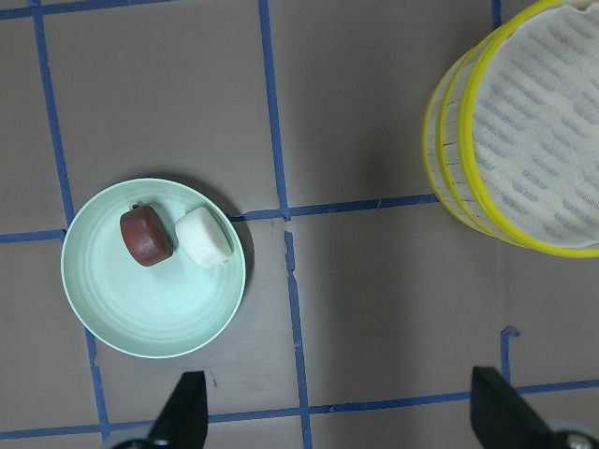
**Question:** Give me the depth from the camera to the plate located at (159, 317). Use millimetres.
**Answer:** 496 mm

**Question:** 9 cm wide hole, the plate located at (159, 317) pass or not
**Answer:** no

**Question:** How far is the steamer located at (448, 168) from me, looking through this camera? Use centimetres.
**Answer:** 39.6 cm

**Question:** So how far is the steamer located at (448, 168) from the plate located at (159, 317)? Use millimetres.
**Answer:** 350 mm

